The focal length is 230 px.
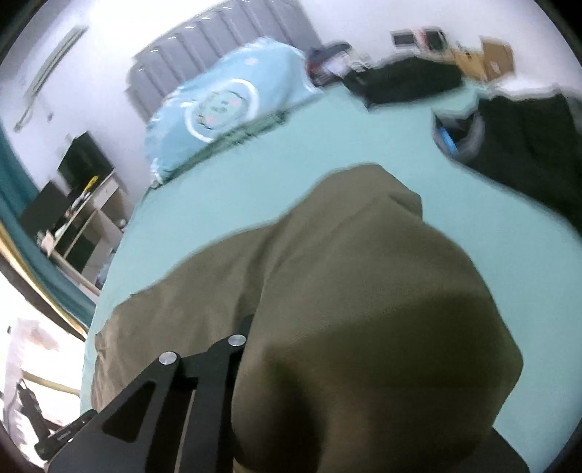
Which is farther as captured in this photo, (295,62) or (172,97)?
(172,97)

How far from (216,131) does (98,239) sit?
145.4 cm

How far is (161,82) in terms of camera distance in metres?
1.14

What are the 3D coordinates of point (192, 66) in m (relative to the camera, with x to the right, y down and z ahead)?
(-0.697, -1.221, 1.146)

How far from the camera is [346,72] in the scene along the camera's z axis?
735mm

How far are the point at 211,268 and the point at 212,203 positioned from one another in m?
0.31

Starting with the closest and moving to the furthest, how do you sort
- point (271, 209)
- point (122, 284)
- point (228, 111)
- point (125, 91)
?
point (271, 209) → point (122, 284) → point (228, 111) → point (125, 91)

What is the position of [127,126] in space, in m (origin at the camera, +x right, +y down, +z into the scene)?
(-1.300, -0.886, 1.275)

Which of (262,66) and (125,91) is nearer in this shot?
(262,66)

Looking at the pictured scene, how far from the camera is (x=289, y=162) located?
19.88 inches

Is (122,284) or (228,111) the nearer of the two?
(122,284)

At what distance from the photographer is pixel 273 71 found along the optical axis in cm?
76.5

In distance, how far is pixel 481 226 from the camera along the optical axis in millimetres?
203

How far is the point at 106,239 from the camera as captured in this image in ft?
4.40

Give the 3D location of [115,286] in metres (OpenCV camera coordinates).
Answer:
(-0.517, 0.144, 0.500)

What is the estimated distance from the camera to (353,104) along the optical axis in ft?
2.08

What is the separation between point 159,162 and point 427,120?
1060mm

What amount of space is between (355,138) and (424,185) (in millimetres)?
230

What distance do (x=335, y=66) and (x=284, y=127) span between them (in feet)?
1.90

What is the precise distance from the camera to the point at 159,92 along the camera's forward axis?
118.6 cm

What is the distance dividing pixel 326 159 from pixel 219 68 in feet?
3.01

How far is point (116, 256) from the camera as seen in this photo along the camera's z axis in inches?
25.55

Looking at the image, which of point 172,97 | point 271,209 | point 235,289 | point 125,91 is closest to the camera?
point 235,289
